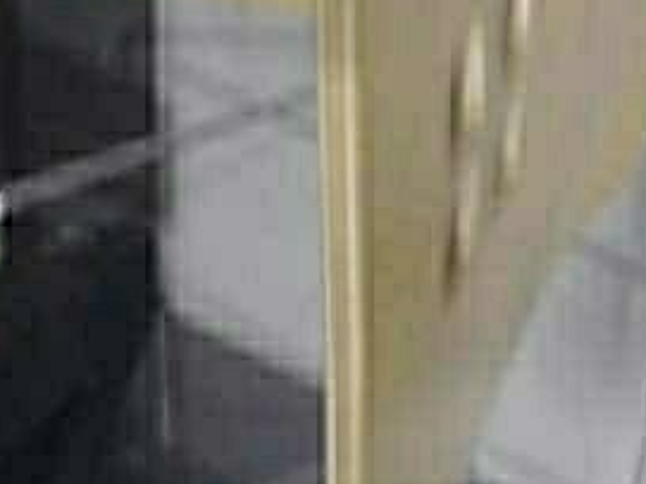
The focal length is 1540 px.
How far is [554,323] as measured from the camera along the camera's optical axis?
1308mm

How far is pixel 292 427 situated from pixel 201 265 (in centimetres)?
19.3

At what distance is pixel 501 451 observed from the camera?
4.675 ft

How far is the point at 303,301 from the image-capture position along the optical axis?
57.88 inches

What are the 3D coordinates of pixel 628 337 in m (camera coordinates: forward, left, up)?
(1.264, -0.253, -0.080)

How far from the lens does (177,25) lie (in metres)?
1.38

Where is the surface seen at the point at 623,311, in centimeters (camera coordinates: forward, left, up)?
(125.2, -24.7, -5.8)

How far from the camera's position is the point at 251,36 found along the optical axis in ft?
4.34

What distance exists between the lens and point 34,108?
1547 millimetres

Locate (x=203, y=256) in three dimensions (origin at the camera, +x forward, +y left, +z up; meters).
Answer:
(1.511, 0.114, -0.013)

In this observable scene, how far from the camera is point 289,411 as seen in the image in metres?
1.56

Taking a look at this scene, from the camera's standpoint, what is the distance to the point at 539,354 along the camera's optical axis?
133.9 centimetres

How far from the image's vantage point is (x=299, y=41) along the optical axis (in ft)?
4.29
